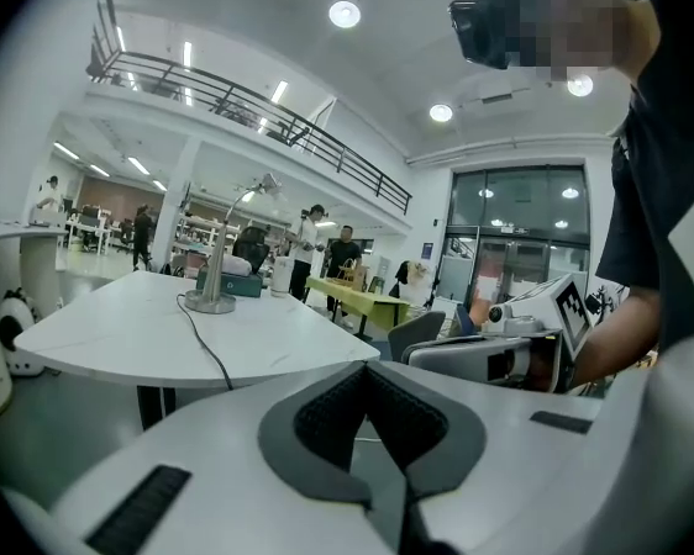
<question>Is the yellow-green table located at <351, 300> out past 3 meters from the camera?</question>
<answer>no</answer>
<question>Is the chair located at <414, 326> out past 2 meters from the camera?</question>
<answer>no</answer>
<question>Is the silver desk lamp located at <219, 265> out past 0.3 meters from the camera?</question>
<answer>yes</answer>
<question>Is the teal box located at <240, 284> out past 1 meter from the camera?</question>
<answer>no</answer>
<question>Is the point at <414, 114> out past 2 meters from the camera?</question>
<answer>yes</answer>
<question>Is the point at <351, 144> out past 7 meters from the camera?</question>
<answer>no</answer>
